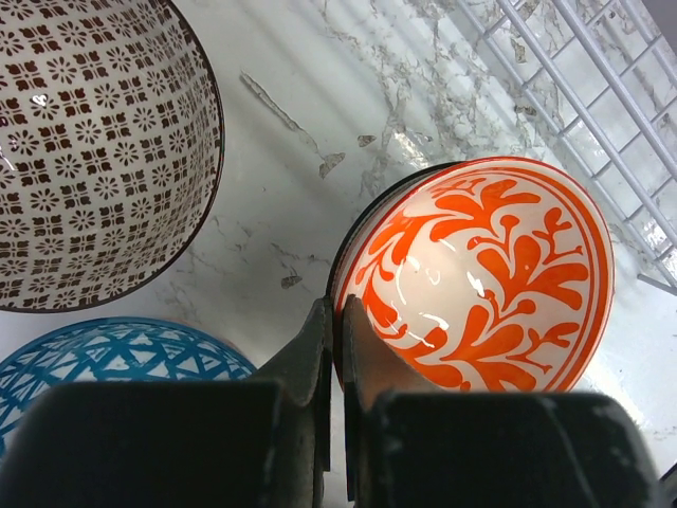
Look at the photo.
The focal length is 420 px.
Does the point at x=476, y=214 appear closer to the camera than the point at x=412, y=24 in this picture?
Yes
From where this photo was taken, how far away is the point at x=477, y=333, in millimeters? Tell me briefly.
The point at x=477, y=333 has a depth from the camera of 189 mm.
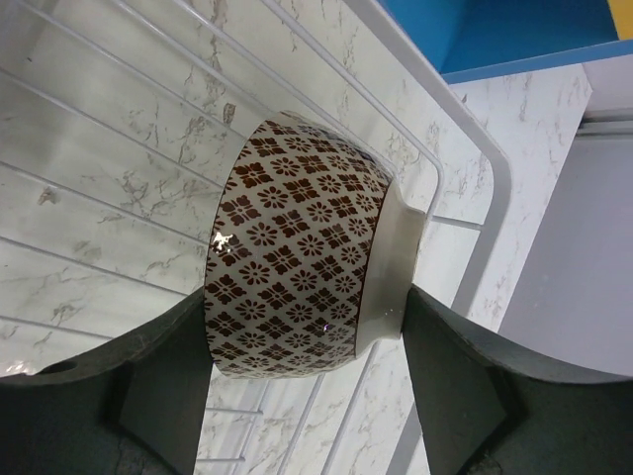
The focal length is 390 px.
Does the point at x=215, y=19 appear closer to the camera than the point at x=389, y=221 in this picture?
No
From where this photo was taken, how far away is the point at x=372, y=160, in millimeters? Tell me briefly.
The point at x=372, y=160 has a depth from the camera of 147 mm.
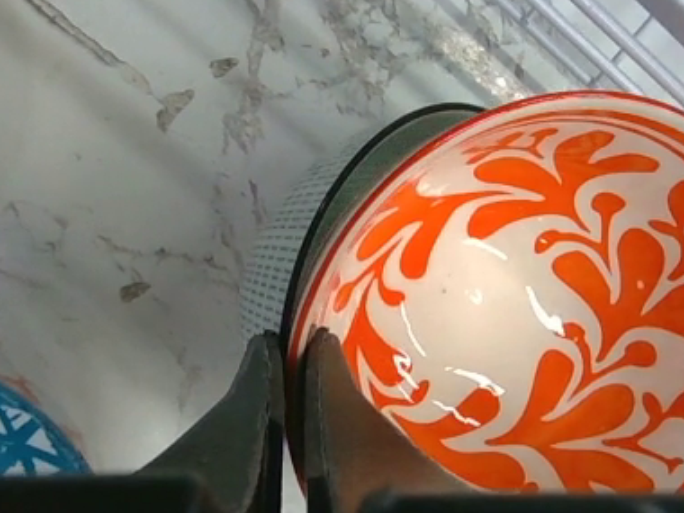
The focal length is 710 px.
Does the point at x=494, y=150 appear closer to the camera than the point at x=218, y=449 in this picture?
No
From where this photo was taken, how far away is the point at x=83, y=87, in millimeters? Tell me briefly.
The point at x=83, y=87 has a depth from the camera of 221 mm.
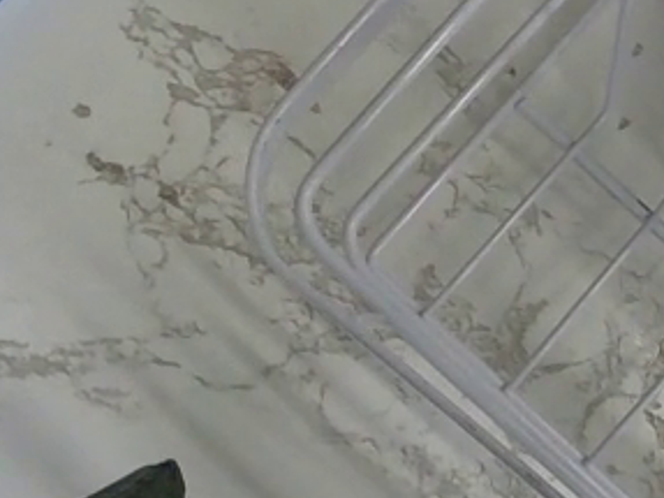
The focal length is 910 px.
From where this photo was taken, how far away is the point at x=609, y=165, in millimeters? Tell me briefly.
The point at x=609, y=165 has a depth from the camera of 267 mm.
